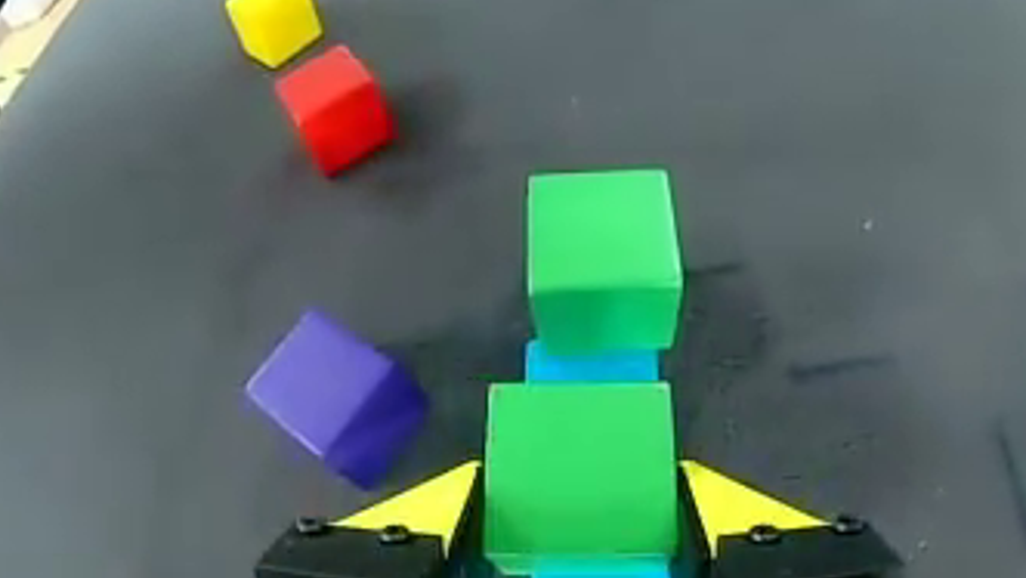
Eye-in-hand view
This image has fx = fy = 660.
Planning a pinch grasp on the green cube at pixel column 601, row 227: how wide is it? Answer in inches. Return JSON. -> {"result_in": 1.2}
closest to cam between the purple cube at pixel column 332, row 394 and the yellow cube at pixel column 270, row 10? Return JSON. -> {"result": "purple cube"}
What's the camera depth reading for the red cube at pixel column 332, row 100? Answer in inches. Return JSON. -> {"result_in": 8.0}
